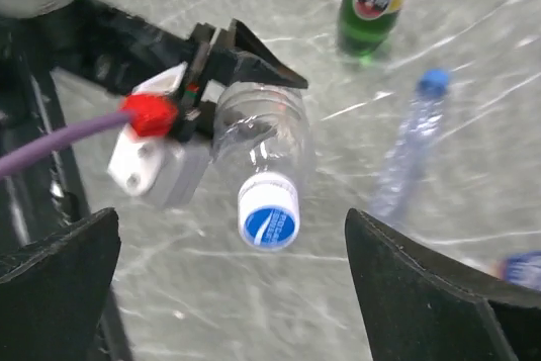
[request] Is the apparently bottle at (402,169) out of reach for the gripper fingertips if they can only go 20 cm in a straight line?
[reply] Yes.
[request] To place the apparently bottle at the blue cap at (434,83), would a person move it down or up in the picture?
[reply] up
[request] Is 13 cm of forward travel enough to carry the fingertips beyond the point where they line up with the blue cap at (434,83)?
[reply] No.
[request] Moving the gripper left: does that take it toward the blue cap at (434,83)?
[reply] No.
